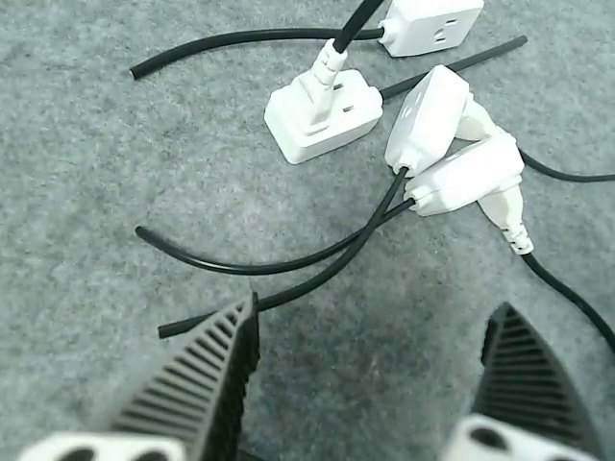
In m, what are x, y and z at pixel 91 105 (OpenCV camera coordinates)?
(-0.090, -0.054, 0.184)

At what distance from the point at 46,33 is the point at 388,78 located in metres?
0.165

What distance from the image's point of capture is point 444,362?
19.3cm

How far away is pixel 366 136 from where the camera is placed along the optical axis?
219mm

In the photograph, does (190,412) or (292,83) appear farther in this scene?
(292,83)

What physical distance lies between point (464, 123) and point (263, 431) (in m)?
0.169

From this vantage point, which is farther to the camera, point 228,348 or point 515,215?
point 515,215

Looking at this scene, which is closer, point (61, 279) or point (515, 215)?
point (61, 279)

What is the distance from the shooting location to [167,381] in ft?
0.288

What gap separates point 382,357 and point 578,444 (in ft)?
0.377

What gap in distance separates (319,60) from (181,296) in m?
0.105

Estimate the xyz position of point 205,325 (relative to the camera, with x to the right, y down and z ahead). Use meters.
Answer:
(-0.024, 0.022, 0.103)

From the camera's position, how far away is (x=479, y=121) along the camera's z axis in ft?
0.707

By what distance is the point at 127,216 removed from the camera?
0.572 feet

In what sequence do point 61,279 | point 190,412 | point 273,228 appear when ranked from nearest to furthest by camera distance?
point 190,412 → point 61,279 → point 273,228

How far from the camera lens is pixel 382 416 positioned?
0.178 meters

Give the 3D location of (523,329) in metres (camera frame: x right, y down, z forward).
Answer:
(0.052, 0.023, 0.104)

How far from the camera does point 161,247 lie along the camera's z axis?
0.563 ft

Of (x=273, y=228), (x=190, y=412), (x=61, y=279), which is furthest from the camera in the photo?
(x=273, y=228)

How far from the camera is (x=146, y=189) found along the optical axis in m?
0.179

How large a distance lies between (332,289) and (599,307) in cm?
14.7

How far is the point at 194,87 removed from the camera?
0.200 meters

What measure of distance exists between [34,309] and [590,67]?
0.343m
